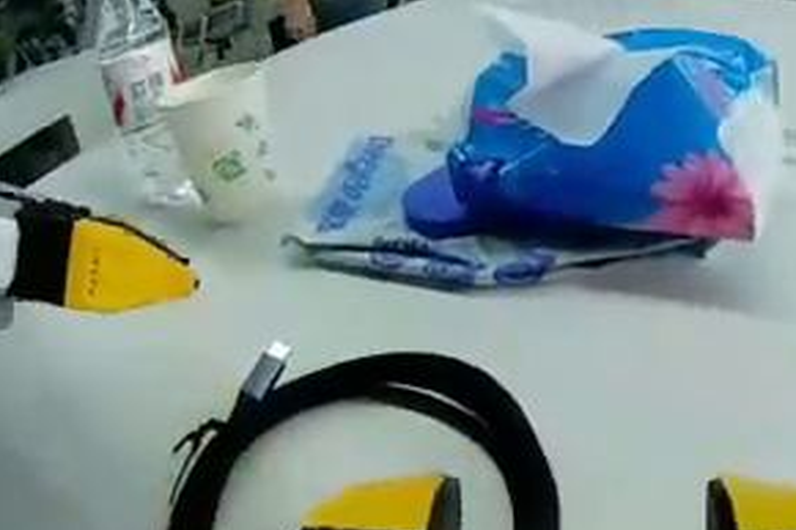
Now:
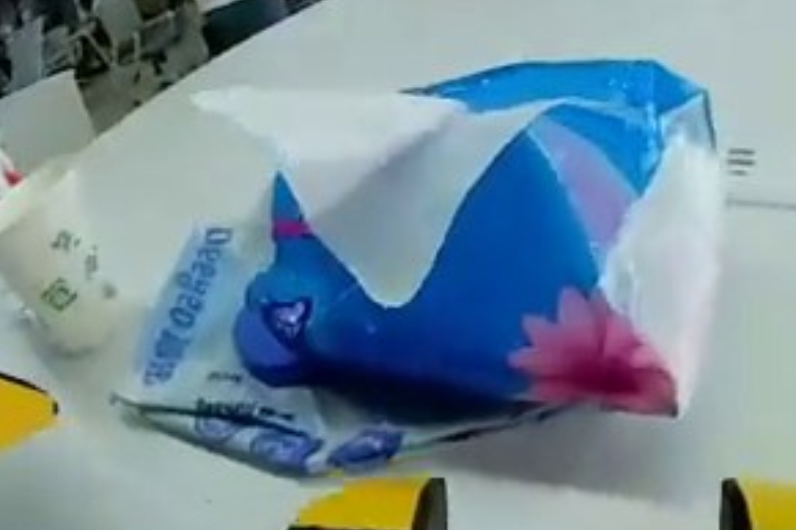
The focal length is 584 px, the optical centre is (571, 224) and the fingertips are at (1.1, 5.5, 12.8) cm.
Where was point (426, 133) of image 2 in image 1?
[607, 54]
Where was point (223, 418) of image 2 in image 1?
[398, 252]
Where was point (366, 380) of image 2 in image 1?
[526, 223]
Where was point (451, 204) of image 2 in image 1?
[624, 92]
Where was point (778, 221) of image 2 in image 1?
out of view
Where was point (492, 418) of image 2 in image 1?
[622, 249]
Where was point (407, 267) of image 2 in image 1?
[593, 126]
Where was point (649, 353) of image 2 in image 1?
[741, 188]
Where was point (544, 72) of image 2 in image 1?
[676, 34]
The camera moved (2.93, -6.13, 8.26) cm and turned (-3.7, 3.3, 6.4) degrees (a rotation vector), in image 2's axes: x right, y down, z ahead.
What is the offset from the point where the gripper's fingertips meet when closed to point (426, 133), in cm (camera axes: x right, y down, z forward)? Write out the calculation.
In image 1: (607, 54)
Lens distortion: small
With the camera's turn undone = (607, 54) rotated by (3.7, -3.3, -6.4) degrees = (552, 11)
Shift in x = 552 − 426 = 126 px
Pixels from centre = 552 − 571 = -19 px
Depth = (focal length × move right − pixels from centre × move ahead) ÷ shift = (584 × 2.93 − (-19) × 8.26) ÷ 126 = (1711.12 − (-156.94)) ÷ 126 = 1868.06 ÷ 126 = 14.8 cm
Right of the camera ≈ -3.8 cm
Down from the camera ≈ -2.4 cm
Offset = (right, down, depth) − fingertips = (-3.8, -2.4, 14.8) − (1.1, 5.5, 12.8) = (-4.9, -7.9, 2.0) cm
Between the fingers? no
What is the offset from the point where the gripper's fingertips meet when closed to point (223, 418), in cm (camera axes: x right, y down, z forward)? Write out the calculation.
In image 1: (398, 252)
Lens distortion: too large to triangulate
Estimated depth ≈ 17.0 cm
Right of the camera ≈ -12.2 cm
Down from the camera ≈ 6.8 cm
Offset = (right, down, depth) − fingertips = (-12.2, 6.8, 17.0) − (1.1, 5.5, 12.8) = (-13.3, 1.3, 4.2) cm
Between the fingers? no
